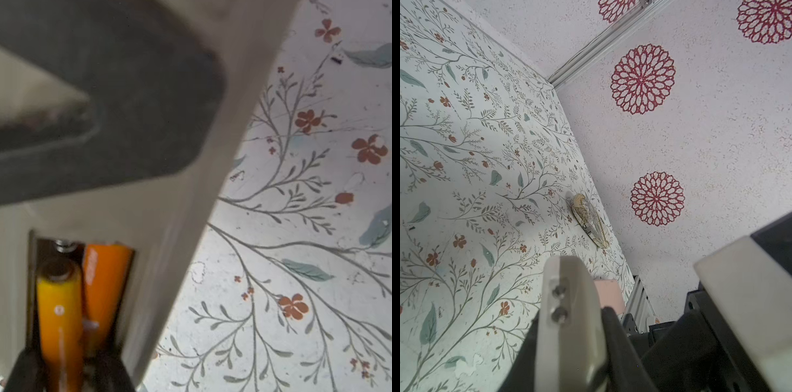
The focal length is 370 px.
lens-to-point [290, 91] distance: 24.5cm
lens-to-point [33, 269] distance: 7.1cm
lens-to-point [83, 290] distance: 7.9cm
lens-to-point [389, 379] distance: 26.6cm
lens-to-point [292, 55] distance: 24.4cm
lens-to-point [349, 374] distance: 26.4cm
